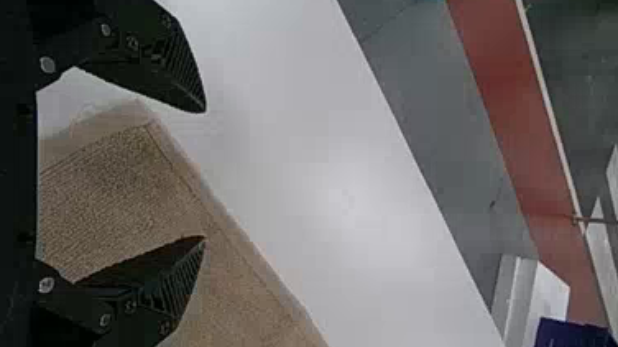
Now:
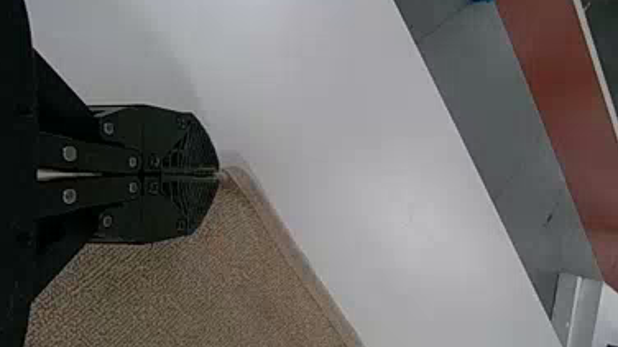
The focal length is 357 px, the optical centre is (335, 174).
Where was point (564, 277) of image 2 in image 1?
[505, 257]
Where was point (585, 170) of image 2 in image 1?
[525, 159]
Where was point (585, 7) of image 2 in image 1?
[526, 8]
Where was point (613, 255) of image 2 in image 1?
[548, 237]
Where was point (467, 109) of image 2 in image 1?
[418, 100]
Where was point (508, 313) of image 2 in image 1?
[437, 278]
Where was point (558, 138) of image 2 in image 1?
[501, 130]
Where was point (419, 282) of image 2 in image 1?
[356, 250]
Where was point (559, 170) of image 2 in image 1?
[502, 159]
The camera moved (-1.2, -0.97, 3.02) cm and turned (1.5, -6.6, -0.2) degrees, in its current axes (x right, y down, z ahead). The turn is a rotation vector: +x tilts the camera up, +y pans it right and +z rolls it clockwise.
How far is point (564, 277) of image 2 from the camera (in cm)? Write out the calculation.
Same point in image 1: (505, 257)
Lens distortion: small
Without the rotation = (505, 257) rotated by (-1.5, 6.6, 0.2) degrees = (560, 273)
Shift in x = 560 - 564 = -4 px, too small to triangulate
Depth ≈ 196.1 cm
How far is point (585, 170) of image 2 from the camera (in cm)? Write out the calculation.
Same point in image 1: (525, 159)
Lens distortion: small
Without the rotation = (525, 159) rotated by (-1.5, 6.6, 0.2) degrees = (581, 168)
Shift in x = 581 - 585 = -4 px, too small to triangulate
Depth ≈ 217.4 cm
